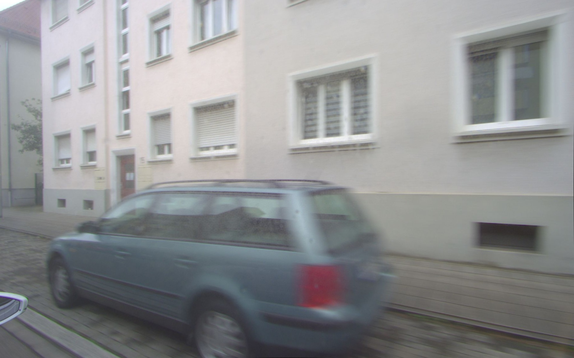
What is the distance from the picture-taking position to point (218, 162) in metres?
8.08

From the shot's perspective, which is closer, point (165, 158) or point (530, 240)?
point (530, 240)

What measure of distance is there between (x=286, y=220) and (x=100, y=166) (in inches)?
432

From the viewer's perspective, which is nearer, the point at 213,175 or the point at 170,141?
the point at 213,175

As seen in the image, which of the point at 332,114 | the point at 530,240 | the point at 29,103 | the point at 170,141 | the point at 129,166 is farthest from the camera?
the point at 29,103

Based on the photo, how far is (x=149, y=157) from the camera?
9740 millimetres

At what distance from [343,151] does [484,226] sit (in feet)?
8.65

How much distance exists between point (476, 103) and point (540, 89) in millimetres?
800

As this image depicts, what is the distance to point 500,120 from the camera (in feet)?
15.1

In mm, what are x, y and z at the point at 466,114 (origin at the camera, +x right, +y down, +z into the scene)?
(2945, -1109, 4818)

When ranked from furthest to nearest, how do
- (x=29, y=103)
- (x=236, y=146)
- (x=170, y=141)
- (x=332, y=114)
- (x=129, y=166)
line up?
(x=29, y=103), (x=129, y=166), (x=170, y=141), (x=236, y=146), (x=332, y=114)

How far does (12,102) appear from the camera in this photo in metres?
17.9

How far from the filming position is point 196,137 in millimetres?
8682

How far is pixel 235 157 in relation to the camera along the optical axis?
25.4ft

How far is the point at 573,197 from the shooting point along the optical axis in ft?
13.1

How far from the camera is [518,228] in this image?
14.6 ft

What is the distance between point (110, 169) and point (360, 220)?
446 inches

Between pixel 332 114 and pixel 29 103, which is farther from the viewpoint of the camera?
pixel 29 103

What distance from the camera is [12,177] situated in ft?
58.7

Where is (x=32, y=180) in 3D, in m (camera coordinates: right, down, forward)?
(-16.30, -0.22, 18.76)

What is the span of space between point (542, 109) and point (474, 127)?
88cm

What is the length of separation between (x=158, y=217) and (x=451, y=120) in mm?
4593

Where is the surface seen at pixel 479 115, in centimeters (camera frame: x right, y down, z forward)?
(317, -109, 483)
